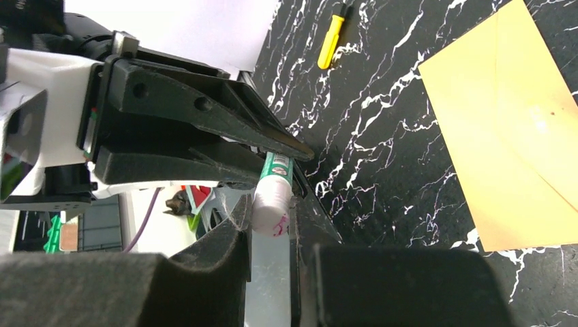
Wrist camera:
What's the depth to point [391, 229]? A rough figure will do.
around 394 mm
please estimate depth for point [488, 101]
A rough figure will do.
around 291 mm
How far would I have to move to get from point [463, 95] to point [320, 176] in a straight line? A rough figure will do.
around 261 mm
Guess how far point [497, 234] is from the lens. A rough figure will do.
around 287 mm
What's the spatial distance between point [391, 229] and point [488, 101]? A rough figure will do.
around 191 mm
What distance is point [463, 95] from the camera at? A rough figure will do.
around 312 mm
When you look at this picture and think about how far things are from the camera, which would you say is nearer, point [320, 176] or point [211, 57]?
point [320, 176]
